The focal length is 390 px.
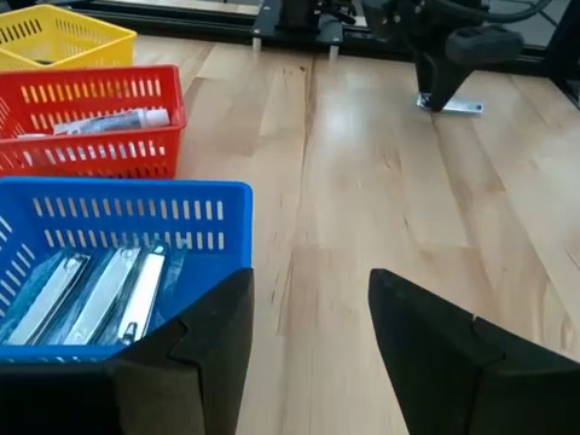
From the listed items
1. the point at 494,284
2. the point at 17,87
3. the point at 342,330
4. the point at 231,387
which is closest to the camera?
the point at 231,387

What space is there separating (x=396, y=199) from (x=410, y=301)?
0.257 metres

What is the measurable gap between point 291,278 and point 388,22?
0.263 metres

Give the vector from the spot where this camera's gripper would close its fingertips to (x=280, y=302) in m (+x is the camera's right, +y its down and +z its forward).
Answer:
(-0.013, 0.034, 0.136)

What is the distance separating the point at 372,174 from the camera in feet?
1.161

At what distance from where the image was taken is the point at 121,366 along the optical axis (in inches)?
1.47

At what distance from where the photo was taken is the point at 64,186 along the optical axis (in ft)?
0.747

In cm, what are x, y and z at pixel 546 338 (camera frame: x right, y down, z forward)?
(15.9, 7.6, 24.5)

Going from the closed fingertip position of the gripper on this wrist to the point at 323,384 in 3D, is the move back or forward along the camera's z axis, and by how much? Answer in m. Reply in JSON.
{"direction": "forward", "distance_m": 0.101}

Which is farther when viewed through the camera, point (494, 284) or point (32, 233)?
point (494, 284)

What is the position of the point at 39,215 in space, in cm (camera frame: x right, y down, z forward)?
(-15.6, -0.1, 23.7)

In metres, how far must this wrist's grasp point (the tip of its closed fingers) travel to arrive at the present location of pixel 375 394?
0.130

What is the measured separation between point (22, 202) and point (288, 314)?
6.90 inches

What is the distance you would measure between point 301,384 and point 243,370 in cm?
13.1

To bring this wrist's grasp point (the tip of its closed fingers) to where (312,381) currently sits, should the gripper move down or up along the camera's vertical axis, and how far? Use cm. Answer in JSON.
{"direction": "down", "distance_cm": 6.9}

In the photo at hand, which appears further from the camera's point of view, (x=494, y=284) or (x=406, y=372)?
(x=494, y=284)

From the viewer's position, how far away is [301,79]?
0.484m

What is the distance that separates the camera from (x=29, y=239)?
0.239 m

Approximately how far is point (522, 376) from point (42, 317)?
0.236 m

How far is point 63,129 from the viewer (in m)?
0.341

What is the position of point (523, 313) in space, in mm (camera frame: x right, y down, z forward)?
(152, 63, 257)

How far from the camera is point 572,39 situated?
1.696 feet

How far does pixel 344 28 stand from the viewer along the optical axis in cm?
55.7

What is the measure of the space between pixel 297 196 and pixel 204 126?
134mm

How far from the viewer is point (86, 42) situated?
443mm

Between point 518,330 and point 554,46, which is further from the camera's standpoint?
point 554,46

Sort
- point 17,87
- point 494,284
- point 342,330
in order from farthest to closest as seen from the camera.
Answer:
point 17,87 → point 494,284 → point 342,330
